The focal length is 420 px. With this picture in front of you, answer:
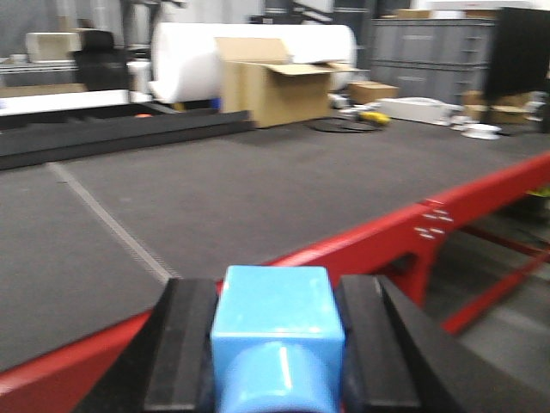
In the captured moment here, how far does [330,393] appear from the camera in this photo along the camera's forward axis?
8.6cm

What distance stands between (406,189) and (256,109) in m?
0.84

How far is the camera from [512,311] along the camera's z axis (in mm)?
2454

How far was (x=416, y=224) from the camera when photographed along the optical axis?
1006mm

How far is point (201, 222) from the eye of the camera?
86.1cm

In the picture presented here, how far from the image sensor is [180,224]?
85.1cm

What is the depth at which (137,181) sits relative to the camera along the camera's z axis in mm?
1075

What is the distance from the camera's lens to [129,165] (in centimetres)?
121.1

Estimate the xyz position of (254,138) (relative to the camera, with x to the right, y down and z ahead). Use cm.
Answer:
(-6.8, -19.0, 149.4)

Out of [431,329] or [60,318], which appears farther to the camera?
[60,318]

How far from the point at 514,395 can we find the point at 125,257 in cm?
73.6

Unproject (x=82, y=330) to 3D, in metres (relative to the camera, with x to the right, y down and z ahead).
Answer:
(-0.253, 0.182, 0.562)

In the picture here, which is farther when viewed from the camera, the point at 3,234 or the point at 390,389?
the point at 3,234

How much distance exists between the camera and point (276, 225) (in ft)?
2.81

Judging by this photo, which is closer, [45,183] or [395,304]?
[395,304]

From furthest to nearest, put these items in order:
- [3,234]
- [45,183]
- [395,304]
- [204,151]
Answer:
[204,151]
[45,183]
[3,234]
[395,304]

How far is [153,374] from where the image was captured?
3.03 inches

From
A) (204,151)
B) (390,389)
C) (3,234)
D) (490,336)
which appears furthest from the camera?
(490,336)

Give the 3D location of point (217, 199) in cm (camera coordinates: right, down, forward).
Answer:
(-13.1, 1.5, 98.7)

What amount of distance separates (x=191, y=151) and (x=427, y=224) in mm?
739

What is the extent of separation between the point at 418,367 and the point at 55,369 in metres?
0.54

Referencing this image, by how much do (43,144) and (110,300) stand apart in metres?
0.84

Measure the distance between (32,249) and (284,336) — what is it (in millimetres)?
797
